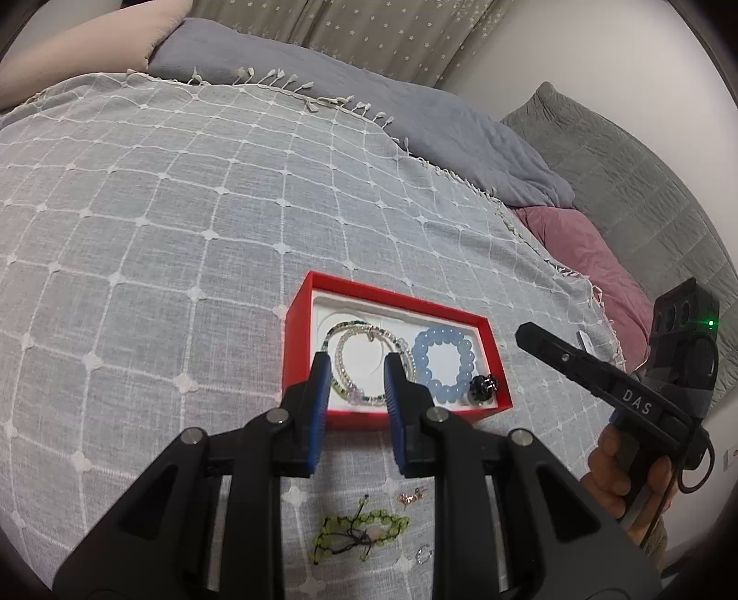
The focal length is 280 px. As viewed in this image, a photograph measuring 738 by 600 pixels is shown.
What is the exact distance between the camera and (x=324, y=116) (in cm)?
52.2

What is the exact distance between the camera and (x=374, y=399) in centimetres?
17.2

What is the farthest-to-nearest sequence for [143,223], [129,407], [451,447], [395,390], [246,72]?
[246,72]
[143,223]
[129,407]
[395,390]
[451,447]

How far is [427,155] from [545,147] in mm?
935

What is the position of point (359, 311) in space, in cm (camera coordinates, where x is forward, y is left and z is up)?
(20.6, -0.2, -1.5)

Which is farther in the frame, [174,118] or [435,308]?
[174,118]

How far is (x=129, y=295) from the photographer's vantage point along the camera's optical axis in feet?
0.537

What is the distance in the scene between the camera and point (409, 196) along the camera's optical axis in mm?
474

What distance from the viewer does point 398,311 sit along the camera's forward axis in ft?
0.722

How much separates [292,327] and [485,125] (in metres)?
1.274

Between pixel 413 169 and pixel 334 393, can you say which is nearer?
pixel 334 393

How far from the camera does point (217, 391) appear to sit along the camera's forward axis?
0.163 metres

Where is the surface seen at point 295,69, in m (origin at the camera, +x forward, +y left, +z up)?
(0.491, 0.140, 0.506)

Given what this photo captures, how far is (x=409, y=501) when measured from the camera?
0.171 meters

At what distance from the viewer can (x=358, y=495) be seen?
6.35 inches

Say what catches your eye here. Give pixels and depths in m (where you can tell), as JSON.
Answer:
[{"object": "green bead bracelet", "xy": [358, 536]}, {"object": "red box", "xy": [299, 319], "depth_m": 0.178}, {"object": "grey checked bedspread", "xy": [162, 222], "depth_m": 0.213}, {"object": "blue bead bracelet", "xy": [444, 366]}, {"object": "pink pillow", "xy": [586, 259], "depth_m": 0.654}]

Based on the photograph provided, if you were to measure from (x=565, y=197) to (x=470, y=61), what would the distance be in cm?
166.1

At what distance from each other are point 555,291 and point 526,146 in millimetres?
876
